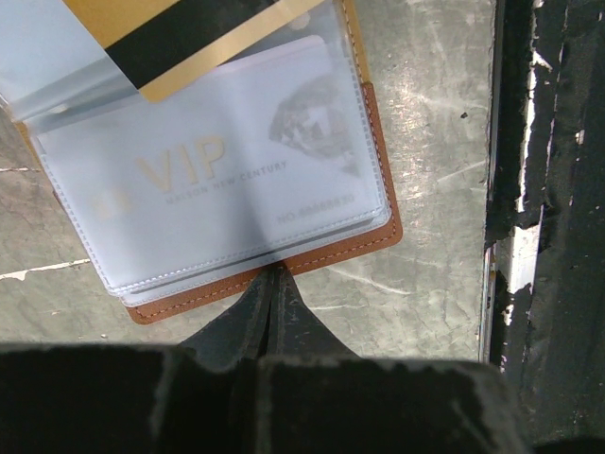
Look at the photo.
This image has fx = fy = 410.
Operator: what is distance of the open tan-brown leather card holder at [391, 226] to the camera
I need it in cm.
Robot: About 14.2 cm.
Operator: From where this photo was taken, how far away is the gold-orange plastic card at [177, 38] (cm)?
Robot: The depth is 10.3 cm.
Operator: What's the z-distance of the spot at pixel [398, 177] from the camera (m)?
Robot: Roughly 0.141 m.
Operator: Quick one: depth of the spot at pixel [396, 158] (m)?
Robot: About 0.138 m from the camera.
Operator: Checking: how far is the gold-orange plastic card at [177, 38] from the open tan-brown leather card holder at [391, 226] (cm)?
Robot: I'd say 8.8 cm.
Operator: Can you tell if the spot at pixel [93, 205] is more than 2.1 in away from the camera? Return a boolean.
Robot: True
